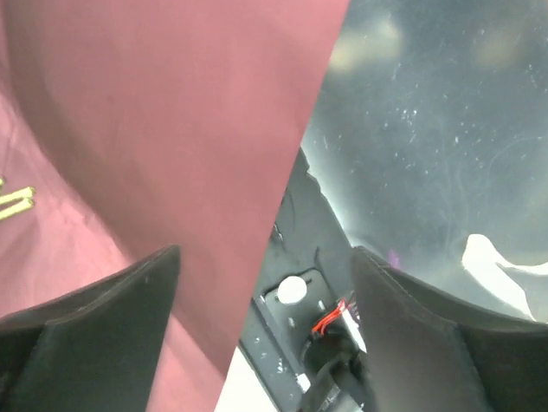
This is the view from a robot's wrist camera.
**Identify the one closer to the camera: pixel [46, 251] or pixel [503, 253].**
pixel [46, 251]

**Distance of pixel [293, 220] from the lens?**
roughly 371 mm

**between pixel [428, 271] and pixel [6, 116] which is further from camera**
pixel [428, 271]

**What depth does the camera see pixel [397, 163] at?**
roughly 378 mm

